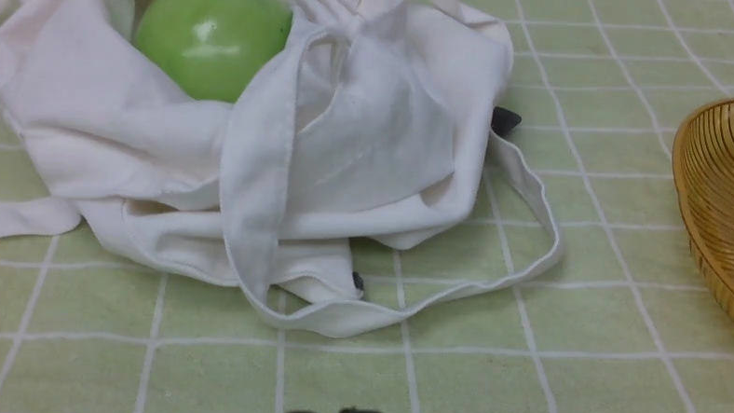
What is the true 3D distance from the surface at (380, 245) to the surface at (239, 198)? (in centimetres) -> That's roughly 9.3 centimetres.
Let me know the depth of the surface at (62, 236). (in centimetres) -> Approximately 33.1 centimetres.
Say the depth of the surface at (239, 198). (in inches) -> Somewhere near 10.6 inches.
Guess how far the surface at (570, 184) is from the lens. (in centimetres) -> The surface at (570, 184) sits about 39.9 centimetres away.
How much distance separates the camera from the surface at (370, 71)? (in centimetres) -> 30.3 centimetres.
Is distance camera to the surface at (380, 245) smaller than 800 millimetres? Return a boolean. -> true
